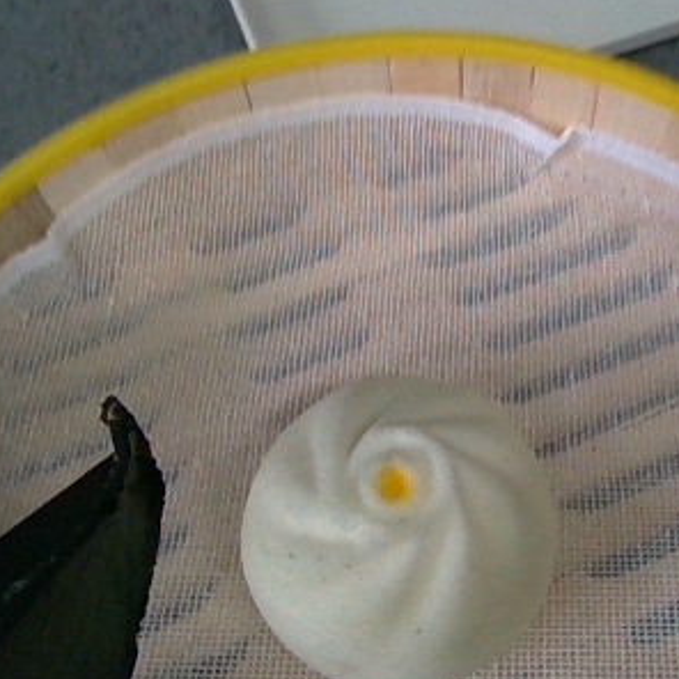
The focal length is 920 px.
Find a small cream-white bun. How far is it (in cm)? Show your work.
Position in the image: (400, 531)
Endpoints: (318, 401), (478, 669)
Apparent size = √((478 - 318)² + (669 - 401)²) = 312 px
True size ≈ 5.4 cm
Distance from the camera = focal length · true size / apparent size = 920 · 5.4 / 312 = 15.9 cm
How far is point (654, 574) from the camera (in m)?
0.18
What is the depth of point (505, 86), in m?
0.21
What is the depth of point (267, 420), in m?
0.20
